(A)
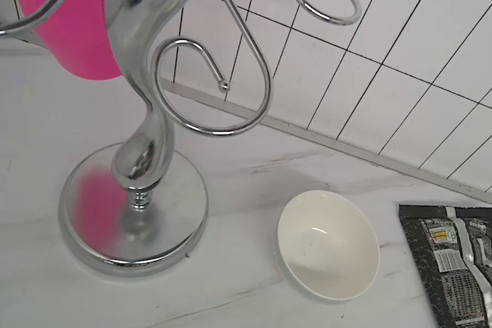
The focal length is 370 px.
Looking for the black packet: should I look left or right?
right
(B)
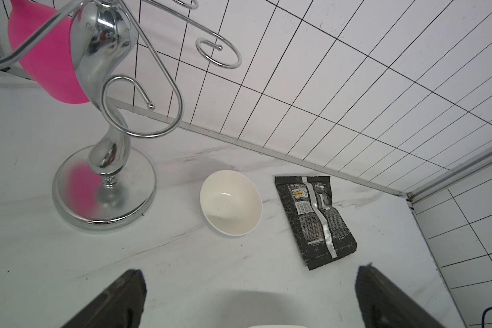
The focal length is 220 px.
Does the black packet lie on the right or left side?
right
